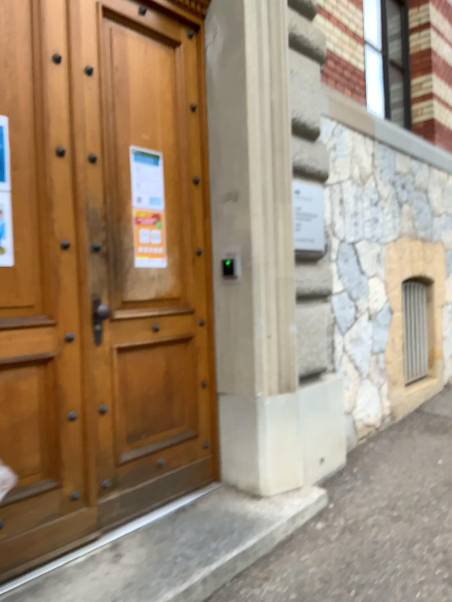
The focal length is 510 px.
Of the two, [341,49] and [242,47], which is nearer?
[242,47]

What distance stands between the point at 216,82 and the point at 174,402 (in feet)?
5.87

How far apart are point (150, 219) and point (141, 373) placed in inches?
31.8

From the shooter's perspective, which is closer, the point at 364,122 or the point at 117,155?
the point at 117,155

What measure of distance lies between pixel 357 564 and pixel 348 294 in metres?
1.89

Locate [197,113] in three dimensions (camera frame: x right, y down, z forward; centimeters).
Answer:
(-16, -105, 294)

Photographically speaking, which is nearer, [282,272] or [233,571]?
[233,571]

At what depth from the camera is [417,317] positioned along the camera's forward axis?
16.2ft

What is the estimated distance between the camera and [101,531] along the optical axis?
2.35 meters

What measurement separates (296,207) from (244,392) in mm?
1142

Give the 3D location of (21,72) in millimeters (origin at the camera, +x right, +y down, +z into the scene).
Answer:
(-845, -919, 2107)

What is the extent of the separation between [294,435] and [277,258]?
1.04m

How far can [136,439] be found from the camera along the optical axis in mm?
2557

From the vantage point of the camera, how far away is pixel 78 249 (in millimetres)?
2283

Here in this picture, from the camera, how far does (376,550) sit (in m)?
2.45

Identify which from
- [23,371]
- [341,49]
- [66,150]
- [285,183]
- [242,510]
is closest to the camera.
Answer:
[23,371]

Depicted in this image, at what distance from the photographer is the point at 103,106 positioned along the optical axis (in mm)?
2422

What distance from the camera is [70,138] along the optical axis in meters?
2.26

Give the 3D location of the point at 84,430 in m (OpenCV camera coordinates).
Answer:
(-0.64, 0.62, 2.31)

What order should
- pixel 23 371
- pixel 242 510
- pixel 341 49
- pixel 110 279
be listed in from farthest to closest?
pixel 341 49, pixel 242 510, pixel 110 279, pixel 23 371

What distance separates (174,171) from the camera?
280 cm

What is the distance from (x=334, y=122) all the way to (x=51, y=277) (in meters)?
2.33

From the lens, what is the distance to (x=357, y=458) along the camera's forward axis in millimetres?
3564
